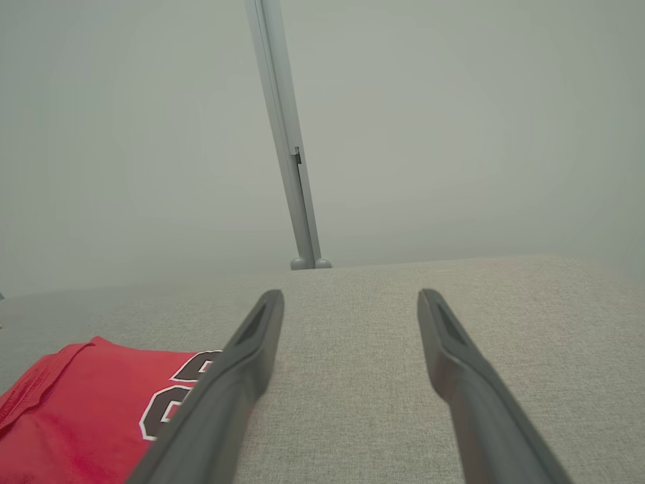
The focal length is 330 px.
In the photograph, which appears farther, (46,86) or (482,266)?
(46,86)

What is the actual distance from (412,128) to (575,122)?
1.013 ft

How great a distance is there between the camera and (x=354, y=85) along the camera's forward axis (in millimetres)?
656

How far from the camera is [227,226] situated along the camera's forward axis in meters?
0.837

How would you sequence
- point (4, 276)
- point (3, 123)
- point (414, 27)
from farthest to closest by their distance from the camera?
1. point (4, 276)
2. point (3, 123)
3. point (414, 27)

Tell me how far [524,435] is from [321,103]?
695 millimetres

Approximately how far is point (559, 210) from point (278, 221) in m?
0.628

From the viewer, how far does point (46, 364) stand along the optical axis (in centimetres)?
29.5

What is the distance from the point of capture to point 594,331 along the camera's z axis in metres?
0.294

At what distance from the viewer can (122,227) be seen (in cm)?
87.9

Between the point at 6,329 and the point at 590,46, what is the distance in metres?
1.030

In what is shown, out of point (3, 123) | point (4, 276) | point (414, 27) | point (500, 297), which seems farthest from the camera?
point (4, 276)

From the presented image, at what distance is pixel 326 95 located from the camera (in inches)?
26.44

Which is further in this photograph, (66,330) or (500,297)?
(66,330)

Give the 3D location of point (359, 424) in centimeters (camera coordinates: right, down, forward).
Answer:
(2.7, 13.7, 23.8)

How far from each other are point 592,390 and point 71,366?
1.431ft

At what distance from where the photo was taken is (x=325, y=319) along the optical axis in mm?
365

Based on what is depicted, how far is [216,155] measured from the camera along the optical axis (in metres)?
0.768

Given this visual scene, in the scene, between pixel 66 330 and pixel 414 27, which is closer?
pixel 66 330

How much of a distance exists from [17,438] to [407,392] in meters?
0.286

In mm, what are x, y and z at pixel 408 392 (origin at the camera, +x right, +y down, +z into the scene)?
(69, 122, 256)

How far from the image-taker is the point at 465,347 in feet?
0.263

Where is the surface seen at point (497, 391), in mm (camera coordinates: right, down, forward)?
(38, 33, 68)
